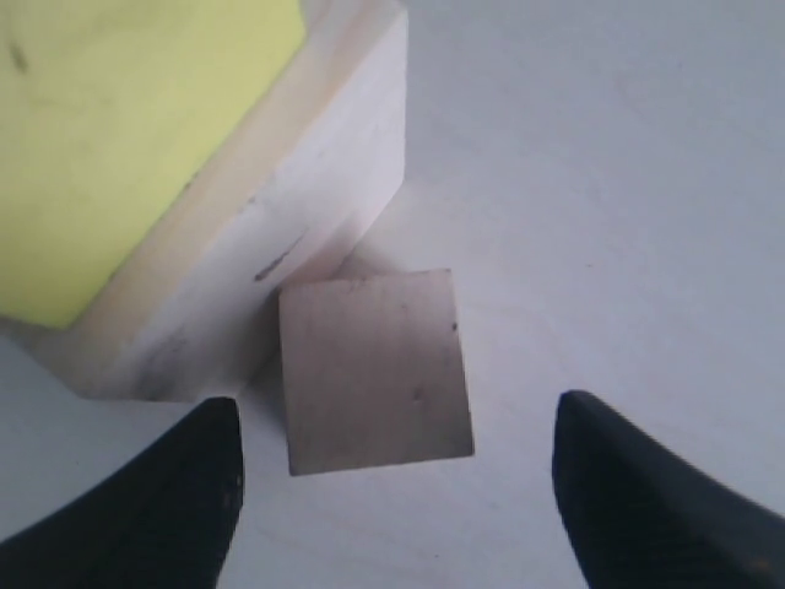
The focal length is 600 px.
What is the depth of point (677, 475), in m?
0.085
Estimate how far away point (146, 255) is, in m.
0.092
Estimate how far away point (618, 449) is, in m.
0.092
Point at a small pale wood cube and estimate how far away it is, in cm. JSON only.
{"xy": [374, 381], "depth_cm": 12.6}
